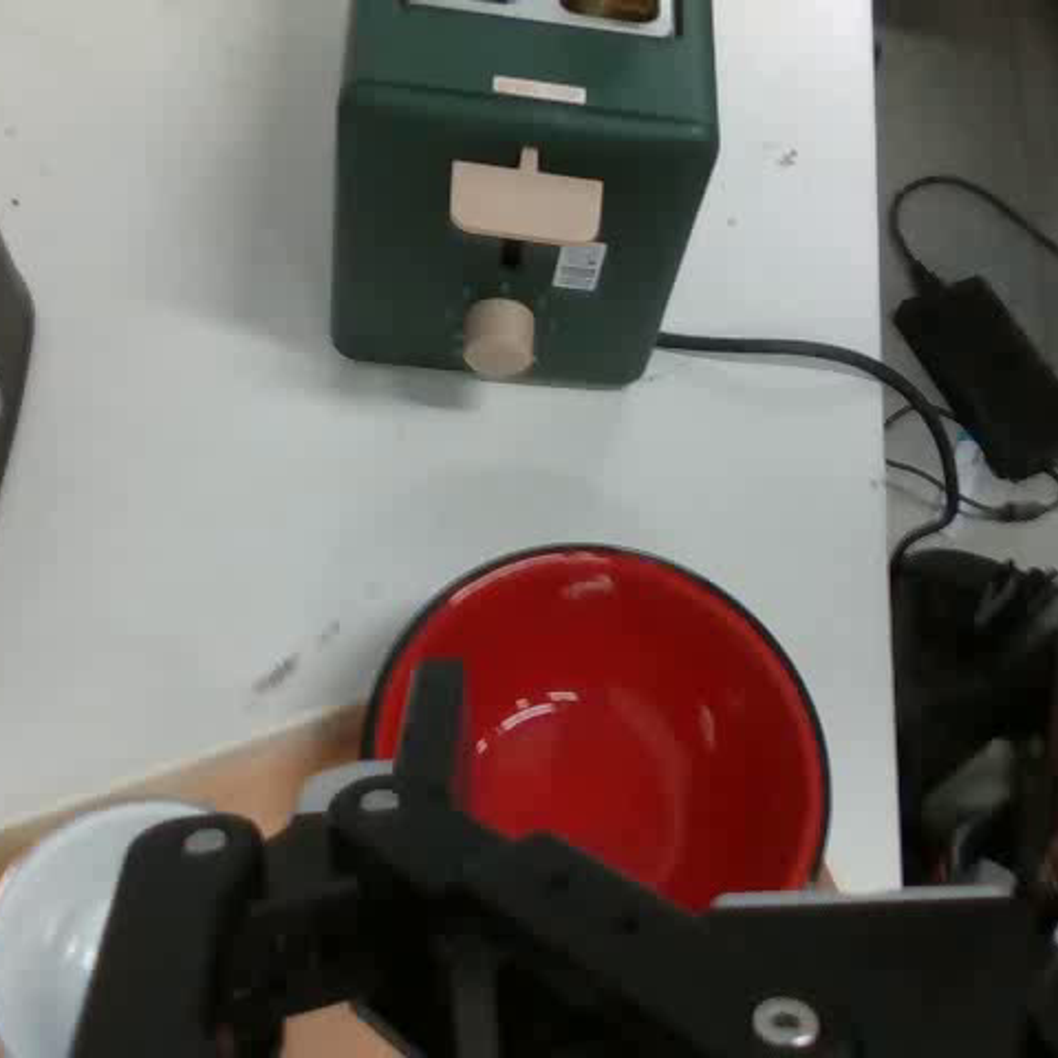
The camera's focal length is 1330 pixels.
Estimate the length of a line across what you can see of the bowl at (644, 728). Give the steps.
True size: about 15.2 cm
Edge pixels: (411, 628), (828, 796)
Size in pixels = sqrt((828 - 411)^2 + (796 - 628)^2) = 450 px
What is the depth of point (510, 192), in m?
0.43
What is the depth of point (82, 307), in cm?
55.6
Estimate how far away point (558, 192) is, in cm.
43.7
